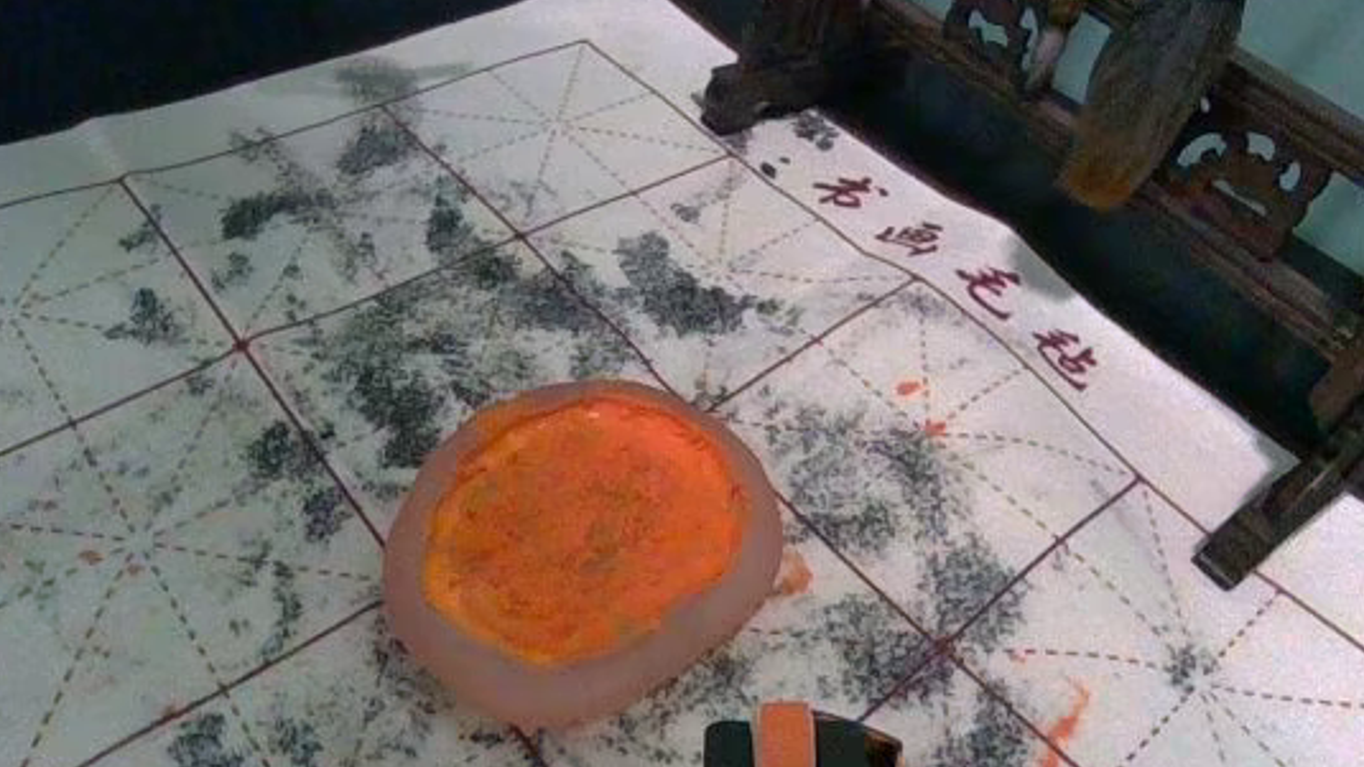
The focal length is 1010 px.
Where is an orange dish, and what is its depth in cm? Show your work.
Location: (585, 538)
Edge pixels: (417, 653), (732, 437)
Span in the image = √((732 - 417)² + (653 - 437)²) = 382 px
Real span ≈ 10.0 cm
Depth = focal length × real span / span in the image = 1010 × 10.0 / 382 = 26.4 cm
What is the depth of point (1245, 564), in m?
0.284
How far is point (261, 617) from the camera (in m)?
0.253
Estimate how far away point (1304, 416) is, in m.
0.339
